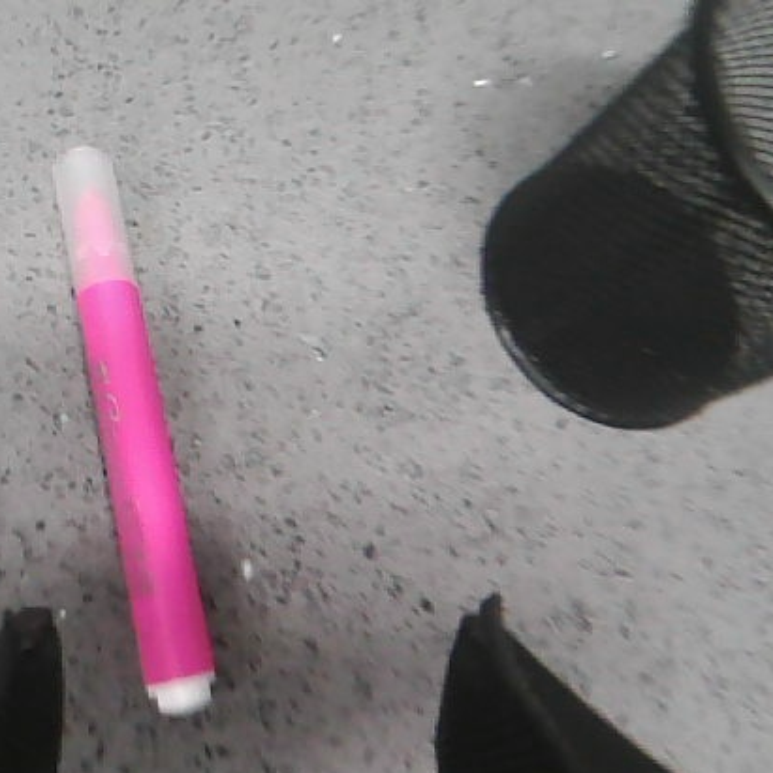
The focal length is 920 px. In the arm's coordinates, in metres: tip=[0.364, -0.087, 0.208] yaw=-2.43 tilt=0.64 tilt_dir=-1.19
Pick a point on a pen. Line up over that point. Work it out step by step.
Pen: at (130, 409)
Spot straight below the gripper: (152, 660)
Error right in the picture ≈ -0.008 m
Error up in the picture ≈ 0.055 m
Picture right, in the arm's axes = (cos(yaw), sin(yaw)) = (cos(-2.43), sin(-2.43)) = (-0.757, -0.653)
Picture up, in the arm's axes = (-sin(yaw), cos(yaw)) = (0.653, -0.757)
Move = error right × picture right + error up × picture up = -0.008 × (-0.757, -0.653) + 0.055 × (0.653, -0.757) = (0.042, -0.036) m
New position = tip + move = (0.364, -0.087) + (0.042, -0.036) = (0.406, -0.123) m
Distance to move = √(0.042² + (-0.036)²) = 0.055 m
Lined up before moving (within 0.02 m)? 0.055 ≥ 0.02, so no
